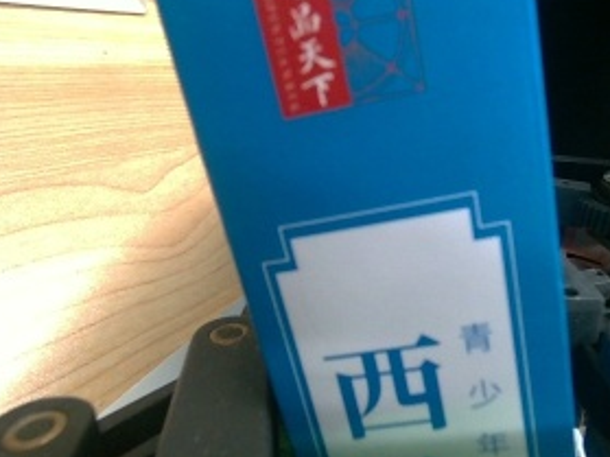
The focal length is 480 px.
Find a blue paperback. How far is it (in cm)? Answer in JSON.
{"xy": [359, 71], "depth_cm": 5.0}
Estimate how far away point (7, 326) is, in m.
0.13
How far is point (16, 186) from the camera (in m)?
0.15
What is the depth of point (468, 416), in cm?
6.3
